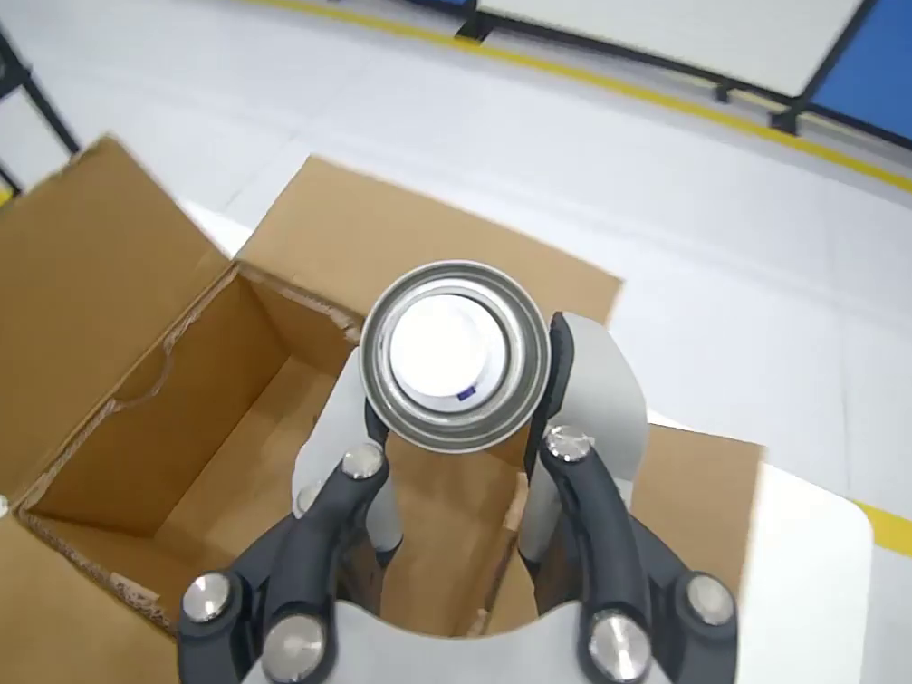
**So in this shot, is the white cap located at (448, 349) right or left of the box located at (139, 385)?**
Right.

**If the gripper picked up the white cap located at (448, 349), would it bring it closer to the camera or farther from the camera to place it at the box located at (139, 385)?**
Farther.

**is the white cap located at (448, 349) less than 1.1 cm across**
No.

